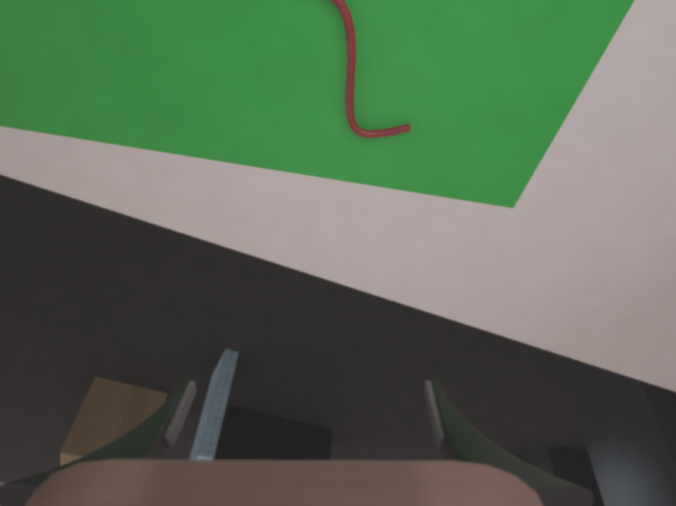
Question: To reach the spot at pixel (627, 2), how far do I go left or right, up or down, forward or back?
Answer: right 19.1 centimeters; up 10.8 centimeters; forward 23.7 centimeters

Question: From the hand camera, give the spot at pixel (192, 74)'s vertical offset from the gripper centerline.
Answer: up 6.1 centimeters

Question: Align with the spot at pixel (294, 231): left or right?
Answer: left

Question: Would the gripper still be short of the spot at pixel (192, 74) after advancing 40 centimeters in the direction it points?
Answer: nope

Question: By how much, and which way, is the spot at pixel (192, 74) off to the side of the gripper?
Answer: left 10.7 centimeters

